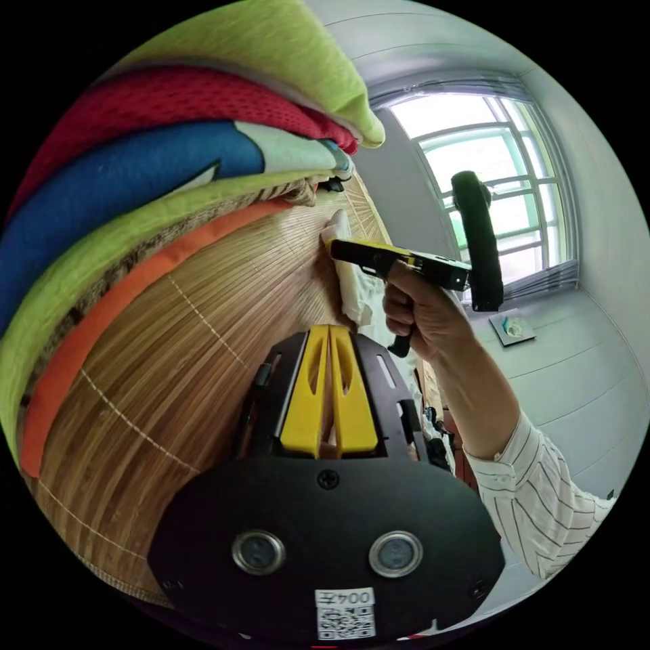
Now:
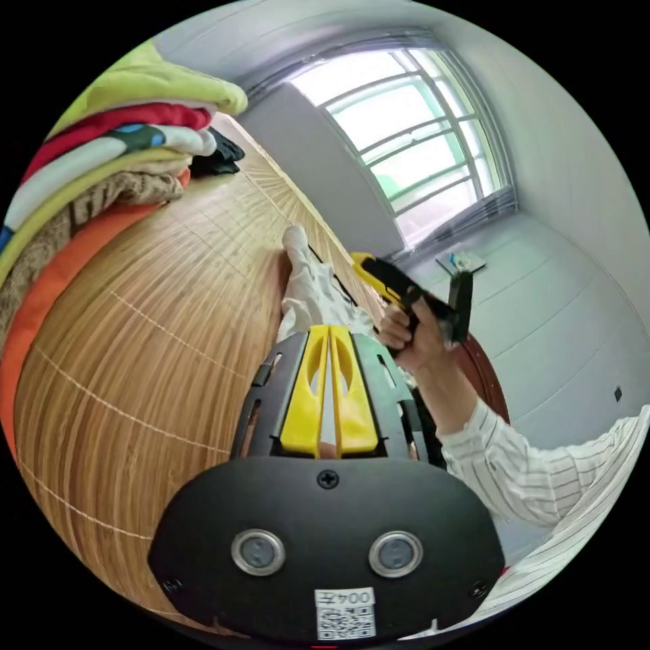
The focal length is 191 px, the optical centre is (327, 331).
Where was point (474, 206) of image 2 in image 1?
[538, 274]
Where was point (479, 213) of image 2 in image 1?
[541, 283]
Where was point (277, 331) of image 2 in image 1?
hidden
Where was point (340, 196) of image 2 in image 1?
[415, 233]
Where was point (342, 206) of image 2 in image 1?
[414, 243]
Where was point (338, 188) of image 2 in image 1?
[415, 225]
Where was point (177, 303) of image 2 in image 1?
[297, 295]
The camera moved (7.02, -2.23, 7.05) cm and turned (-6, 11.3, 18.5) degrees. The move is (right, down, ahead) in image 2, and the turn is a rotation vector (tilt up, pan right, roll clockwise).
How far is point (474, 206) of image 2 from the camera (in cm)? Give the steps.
Same point in image 1: (538, 274)
Lens distortion: too large to triangulate
Estimated depth ≈ 257.0 cm
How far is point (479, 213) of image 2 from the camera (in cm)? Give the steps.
Same point in image 1: (541, 283)
Lens distortion: too large to triangulate
Estimated depth ≈ 259.7 cm
